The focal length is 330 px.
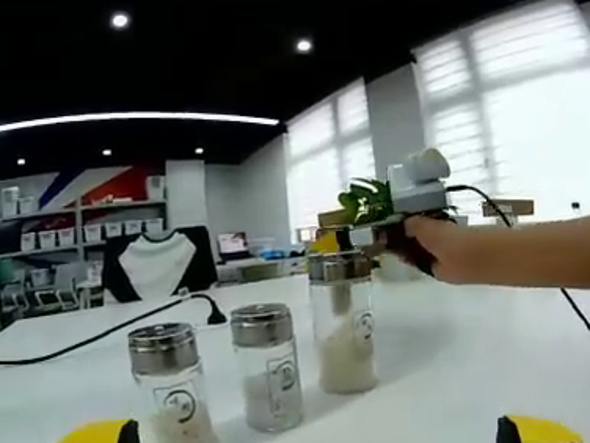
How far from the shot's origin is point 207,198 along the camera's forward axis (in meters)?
5.475

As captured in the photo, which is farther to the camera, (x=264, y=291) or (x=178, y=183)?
(x=178, y=183)

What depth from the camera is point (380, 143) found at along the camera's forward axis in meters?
3.100

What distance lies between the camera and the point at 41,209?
3.988 meters

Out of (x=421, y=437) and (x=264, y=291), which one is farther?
(x=264, y=291)

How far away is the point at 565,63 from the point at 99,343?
284.3 centimetres

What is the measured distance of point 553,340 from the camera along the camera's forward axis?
10.88 inches

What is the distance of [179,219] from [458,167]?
411.0 centimetres

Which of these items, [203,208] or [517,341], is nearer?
[517,341]

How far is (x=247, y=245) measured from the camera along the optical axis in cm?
346.5

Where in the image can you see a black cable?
[76, 347]

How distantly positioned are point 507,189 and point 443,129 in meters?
0.763

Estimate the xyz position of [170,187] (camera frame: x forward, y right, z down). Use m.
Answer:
(5.067, -2.006, -0.594)

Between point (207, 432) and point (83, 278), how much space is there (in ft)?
14.168

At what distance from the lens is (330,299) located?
0.843ft

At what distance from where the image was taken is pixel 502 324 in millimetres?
377

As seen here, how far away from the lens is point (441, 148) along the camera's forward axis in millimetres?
2528

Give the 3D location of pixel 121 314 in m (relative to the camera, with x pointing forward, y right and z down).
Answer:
(0.777, -0.473, 0.230)
